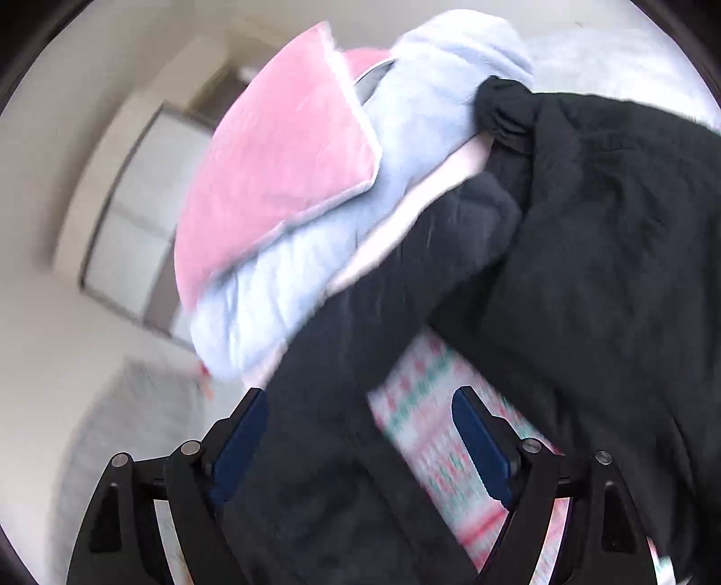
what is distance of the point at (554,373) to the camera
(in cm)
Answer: 15.3 cm
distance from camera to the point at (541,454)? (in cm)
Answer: 6.2 cm
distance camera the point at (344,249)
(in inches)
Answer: 17.9 in
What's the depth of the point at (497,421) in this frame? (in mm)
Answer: 82 mm
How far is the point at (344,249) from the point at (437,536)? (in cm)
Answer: 42.2 cm
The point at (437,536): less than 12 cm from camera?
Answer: no
